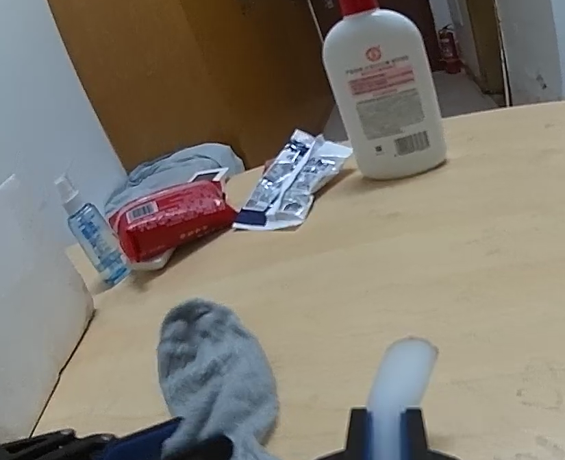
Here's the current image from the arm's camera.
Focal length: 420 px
1. From this vantage point, how far off is the surface at (x=81, y=448)?
16.3 centimeters
2. how far apart the surface at (x=81, y=448) and the surface at (x=472, y=416)
18.1 centimeters
3. how far the surface at (x=73, y=434) from the surface at (x=287, y=349)
13.1 centimeters
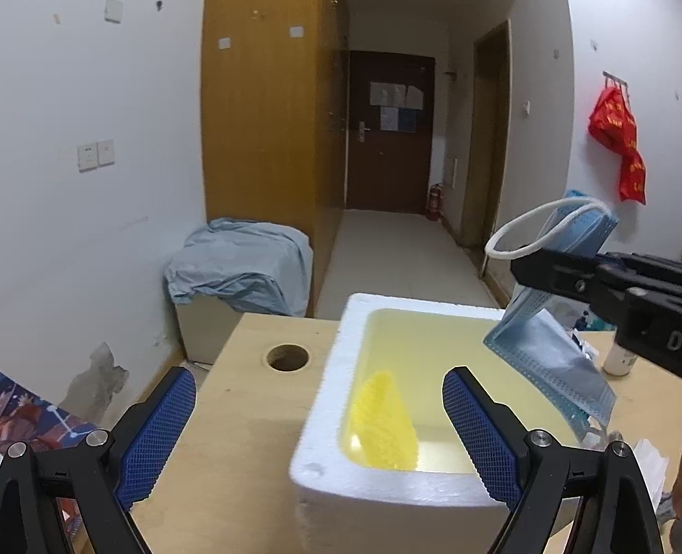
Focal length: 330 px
4. From this vantage point, how far off is the surface at (x=476, y=172)?
270.8 centimeters
5. how far apart the surface at (x=258, y=266) and the surface at (x=476, y=172)
233.7 centimeters
6. how far the surface at (x=480, y=300) from the surface at (x=298, y=535)
216.1 centimeters
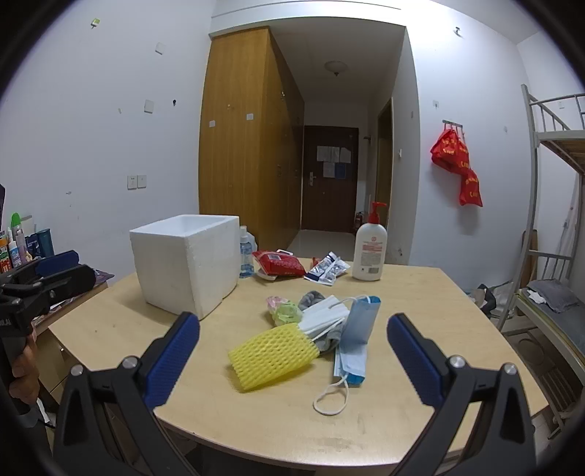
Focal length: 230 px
7. From this vantage point, how far off is the surface at (x=159, y=206)?
139.0 centimeters
8. how far apart the surface at (x=159, y=206) and the surface at (x=191, y=160)
54.2 centimeters
9. how far the surface at (x=336, y=209) from the surface at (x=227, y=211)
271.4 centimeters
